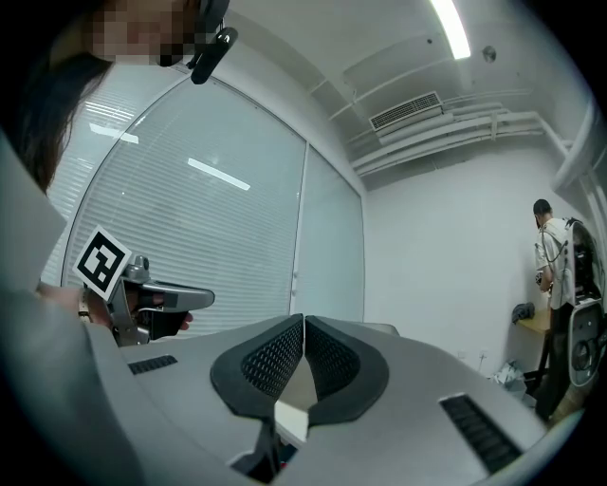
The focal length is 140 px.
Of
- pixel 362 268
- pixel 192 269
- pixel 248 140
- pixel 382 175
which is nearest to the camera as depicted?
pixel 192 269

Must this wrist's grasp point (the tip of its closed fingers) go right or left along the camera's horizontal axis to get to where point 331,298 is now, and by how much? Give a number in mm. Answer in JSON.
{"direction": "right", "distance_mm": 221}

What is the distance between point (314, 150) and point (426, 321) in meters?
2.104

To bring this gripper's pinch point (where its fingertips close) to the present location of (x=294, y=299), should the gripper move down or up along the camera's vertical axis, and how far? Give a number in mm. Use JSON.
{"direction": "down", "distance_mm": 292}

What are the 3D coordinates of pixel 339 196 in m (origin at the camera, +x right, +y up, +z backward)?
(0.358, 0.483, -1.443)

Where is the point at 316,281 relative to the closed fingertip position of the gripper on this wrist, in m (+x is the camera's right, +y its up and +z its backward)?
(0.088, -0.229, -0.896)

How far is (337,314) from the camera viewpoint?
3.709ft

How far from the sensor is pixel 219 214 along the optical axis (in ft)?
1.978

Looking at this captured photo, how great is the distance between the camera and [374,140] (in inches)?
69.15

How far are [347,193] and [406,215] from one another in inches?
33.72

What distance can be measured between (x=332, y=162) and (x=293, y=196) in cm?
83.4

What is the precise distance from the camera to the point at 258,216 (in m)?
0.752

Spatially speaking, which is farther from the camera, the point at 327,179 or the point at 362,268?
the point at 362,268

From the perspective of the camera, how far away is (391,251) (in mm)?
1649

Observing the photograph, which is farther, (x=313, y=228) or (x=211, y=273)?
(x=313, y=228)

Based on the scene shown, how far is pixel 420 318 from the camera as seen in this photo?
1.185m

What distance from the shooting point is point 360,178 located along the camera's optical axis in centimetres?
203.1

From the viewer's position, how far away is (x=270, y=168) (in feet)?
2.800

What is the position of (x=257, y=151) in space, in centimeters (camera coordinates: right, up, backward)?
(-29.9, 57.2, -79.4)

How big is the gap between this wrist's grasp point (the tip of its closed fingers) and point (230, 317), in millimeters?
633

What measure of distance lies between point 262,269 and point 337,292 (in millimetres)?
734

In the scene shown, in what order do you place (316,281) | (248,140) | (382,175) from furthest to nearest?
(382,175) → (316,281) → (248,140)

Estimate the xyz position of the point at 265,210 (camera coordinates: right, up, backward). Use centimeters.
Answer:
(-22.6, 18.0, -78.7)

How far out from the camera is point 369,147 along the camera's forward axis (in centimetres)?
187.2

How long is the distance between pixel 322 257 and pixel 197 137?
110.3 cm

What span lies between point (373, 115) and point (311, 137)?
4.013ft

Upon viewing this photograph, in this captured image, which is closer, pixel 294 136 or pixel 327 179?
pixel 294 136
